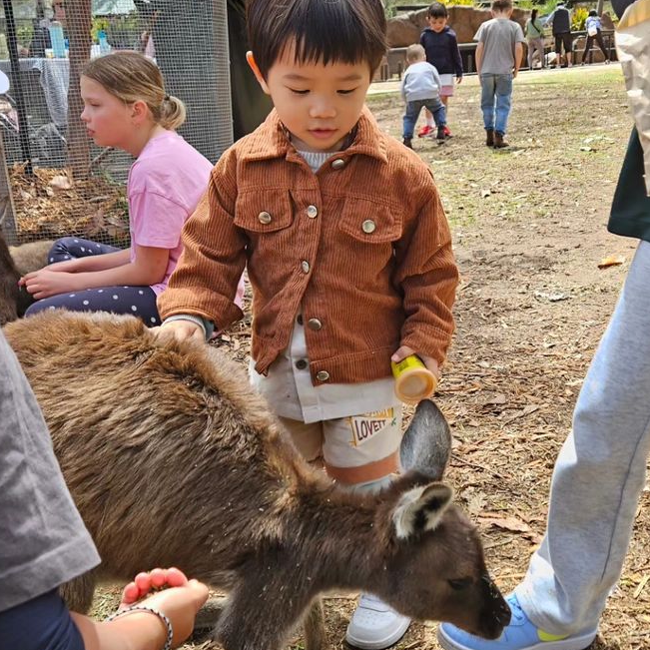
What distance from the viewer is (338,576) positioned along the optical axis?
90.2 inches

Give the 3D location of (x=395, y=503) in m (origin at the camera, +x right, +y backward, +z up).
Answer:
(0.17, -2.27, -0.44)

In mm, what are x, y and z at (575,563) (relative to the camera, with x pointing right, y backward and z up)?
(606, -2225, -577)

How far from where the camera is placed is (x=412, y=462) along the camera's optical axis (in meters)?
2.37

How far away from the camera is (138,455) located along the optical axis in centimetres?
227

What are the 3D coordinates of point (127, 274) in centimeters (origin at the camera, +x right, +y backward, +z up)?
(-80, -378, 20)

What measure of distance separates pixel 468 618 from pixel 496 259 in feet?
13.5

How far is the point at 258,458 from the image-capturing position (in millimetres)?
2311

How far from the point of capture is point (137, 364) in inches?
93.0

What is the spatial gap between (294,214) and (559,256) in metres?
4.00

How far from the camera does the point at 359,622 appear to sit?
2642mm

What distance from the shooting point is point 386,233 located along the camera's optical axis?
2452 millimetres

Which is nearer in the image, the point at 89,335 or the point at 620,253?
the point at 89,335

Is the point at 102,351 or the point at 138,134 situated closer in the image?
the point at 102,351

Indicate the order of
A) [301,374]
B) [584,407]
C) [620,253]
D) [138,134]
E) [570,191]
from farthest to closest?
[570,191], [620,253], [138,134], [301,374], [584,407]

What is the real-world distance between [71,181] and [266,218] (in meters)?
4.72

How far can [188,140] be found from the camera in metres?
7.21

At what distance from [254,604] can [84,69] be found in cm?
262

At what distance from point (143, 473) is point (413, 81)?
9565mm

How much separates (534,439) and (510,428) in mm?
133

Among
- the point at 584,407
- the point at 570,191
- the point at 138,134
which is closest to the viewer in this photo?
the point at 584,407

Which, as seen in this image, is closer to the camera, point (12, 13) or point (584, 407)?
point (584, 407)

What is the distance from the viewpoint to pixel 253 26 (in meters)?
2.34
